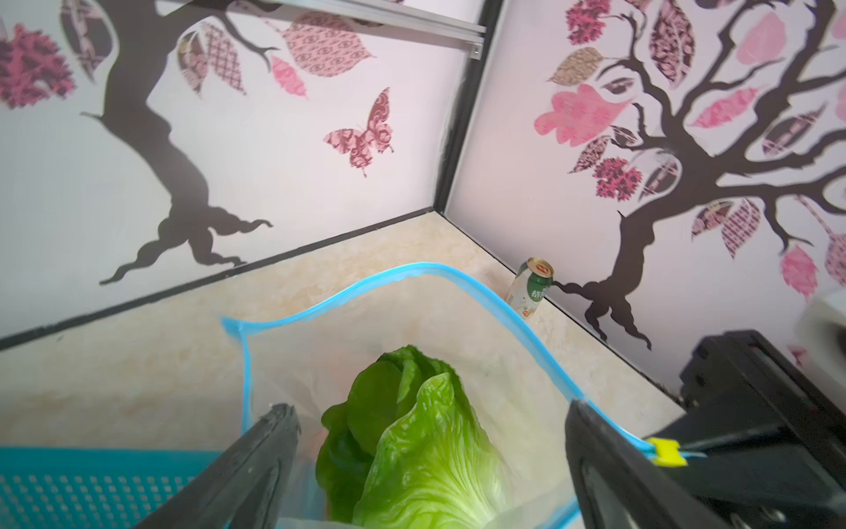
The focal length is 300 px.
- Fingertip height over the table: 0.338 meters
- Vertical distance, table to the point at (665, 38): 0.479 meters
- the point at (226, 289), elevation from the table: 0.000 meters
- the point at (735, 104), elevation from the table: 0.427 meters
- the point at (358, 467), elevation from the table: 0.212 meters
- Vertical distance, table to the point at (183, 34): 0.339 meters
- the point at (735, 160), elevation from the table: 0.363 meters
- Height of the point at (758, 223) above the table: 0.300 meters
